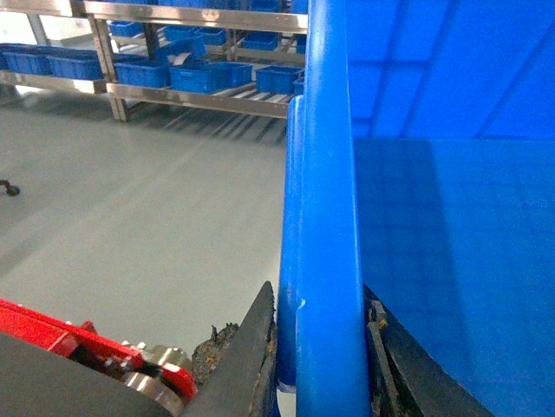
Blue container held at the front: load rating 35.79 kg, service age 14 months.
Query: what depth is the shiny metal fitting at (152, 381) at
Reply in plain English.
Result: The depth is 399mm.
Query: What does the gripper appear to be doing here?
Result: It seems to be gripping the edge of a blue container.
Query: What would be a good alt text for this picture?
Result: A close-up of dark gripper fingers at the rim of a bright blue bin, with racks of blue containers beyond a grey floor.
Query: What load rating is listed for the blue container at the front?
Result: Its listed load rating is 35.79 kg.
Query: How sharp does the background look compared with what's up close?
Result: Slightly soft, but still clear
